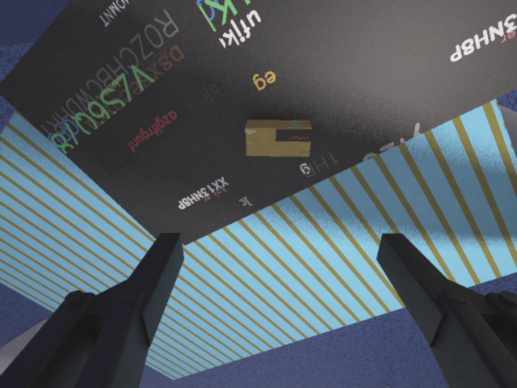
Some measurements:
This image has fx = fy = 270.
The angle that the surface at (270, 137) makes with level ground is 0°.
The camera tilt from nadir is 34°.
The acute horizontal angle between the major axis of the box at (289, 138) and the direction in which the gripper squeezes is 2°.
